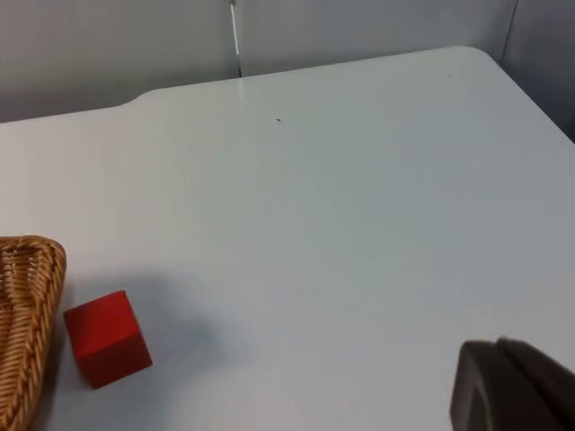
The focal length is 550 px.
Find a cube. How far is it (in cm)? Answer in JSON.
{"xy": [107, 337], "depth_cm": 41.9}
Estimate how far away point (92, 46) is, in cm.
73.9
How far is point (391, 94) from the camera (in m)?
0.74
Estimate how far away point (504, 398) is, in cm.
9.2
